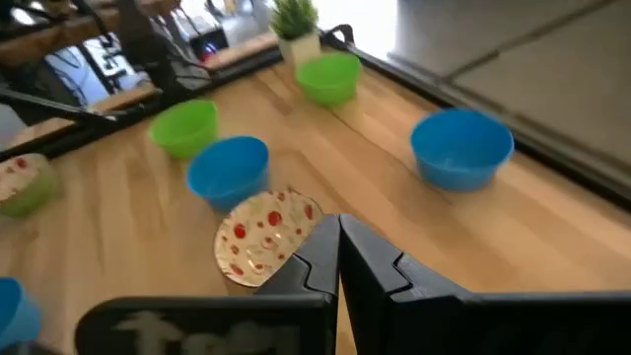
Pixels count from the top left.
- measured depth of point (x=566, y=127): 1.64 metres.
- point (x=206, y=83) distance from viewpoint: 0.69 metres.
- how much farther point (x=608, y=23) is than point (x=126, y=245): 1.86 metres.
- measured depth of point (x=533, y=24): 2.48 metres.
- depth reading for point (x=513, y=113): 1.79 metres.
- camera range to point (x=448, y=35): 2.60 metres.
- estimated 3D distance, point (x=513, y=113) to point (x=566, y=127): 0.26 metres.
